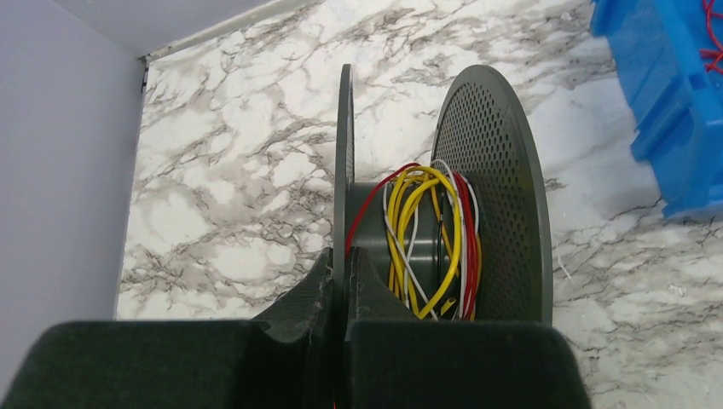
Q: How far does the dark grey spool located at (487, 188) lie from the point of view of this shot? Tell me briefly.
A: Looking through the camera, the dark grey spool located at (487, 188) is about 6.1 in away.
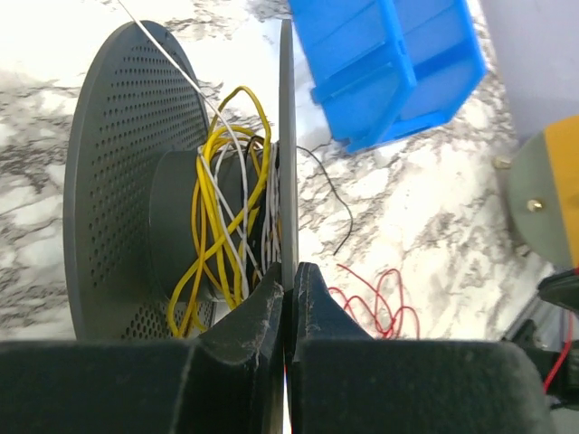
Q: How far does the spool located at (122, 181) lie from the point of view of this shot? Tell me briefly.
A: Looking through the camera, the spool located at (122, 181) is about 6.5 in away.
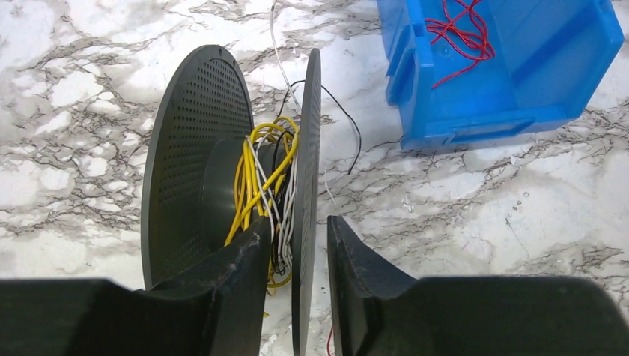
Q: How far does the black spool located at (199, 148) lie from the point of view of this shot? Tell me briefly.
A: Looking through the camera, the black spool located at (199, 148) is about 7.0 in away.
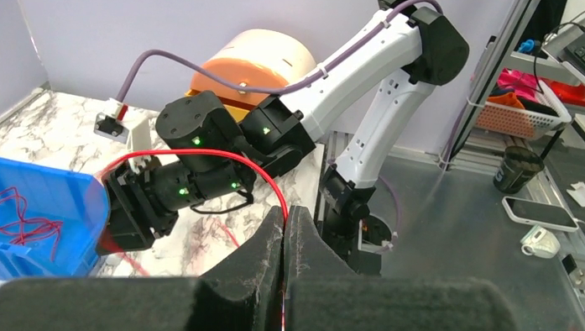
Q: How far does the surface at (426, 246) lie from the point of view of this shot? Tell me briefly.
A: Looking through the camera, the surface at (426, 246) is about 27.7 in away.
